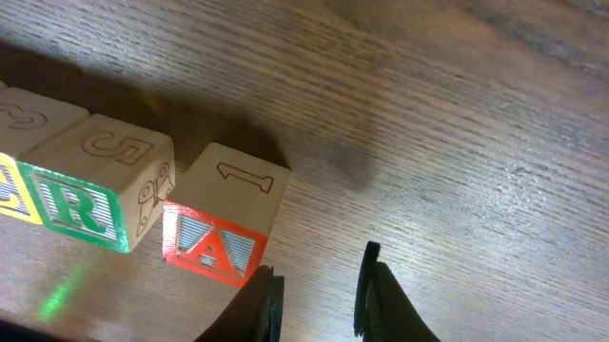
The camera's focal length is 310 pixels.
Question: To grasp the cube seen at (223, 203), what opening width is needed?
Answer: 2.9 cm

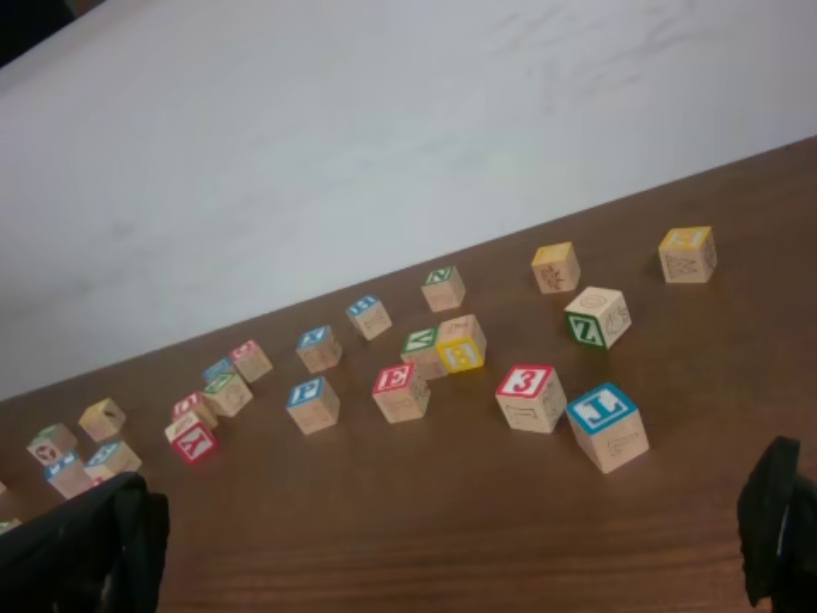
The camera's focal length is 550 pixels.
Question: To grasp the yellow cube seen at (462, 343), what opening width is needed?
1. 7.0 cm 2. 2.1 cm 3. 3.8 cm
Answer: 3. 3.8 cm

